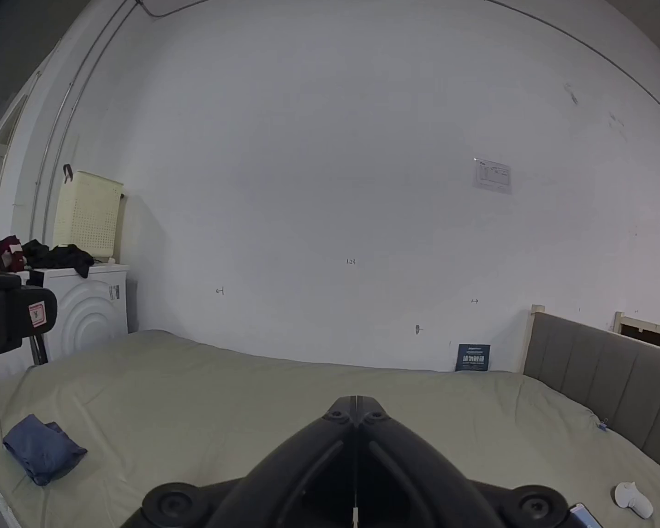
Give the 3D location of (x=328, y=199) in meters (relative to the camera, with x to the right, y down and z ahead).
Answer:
(-0.012, -0.298, 1.193)

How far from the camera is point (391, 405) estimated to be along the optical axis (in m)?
0.735

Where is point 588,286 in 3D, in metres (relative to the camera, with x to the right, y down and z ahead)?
(1.492, 0.094, 1.009)

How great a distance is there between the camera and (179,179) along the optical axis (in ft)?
4.248

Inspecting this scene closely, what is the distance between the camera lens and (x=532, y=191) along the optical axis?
107.0cm

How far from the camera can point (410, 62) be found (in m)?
1.149

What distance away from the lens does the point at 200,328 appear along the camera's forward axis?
1.254m

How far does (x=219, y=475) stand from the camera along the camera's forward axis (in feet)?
1.261

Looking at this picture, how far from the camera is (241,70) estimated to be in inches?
49.78

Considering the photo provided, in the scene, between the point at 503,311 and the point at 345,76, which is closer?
the point at 503,311

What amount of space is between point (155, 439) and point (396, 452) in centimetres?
67.9

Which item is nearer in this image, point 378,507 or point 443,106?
point 378,507

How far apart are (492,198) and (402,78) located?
799mm

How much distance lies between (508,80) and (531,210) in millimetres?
845

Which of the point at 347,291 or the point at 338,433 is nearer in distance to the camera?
the point at 338,433

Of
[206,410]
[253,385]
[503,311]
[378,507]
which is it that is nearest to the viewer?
[378,507]

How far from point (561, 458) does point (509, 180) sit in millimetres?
1233

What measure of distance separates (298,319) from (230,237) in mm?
524

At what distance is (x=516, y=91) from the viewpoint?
1074mm

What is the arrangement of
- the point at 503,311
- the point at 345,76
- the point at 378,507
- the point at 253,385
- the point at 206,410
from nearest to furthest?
1. the point at 378,507
2. the point at 206,410
3. the point at 253,385
4. the point at 503,311
5. the point at 345,76

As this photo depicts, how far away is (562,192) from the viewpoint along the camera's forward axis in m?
1.043

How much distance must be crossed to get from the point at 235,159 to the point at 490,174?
50.86 inches

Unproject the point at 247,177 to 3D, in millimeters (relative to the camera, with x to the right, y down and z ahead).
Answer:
(-416, -435, 1243)
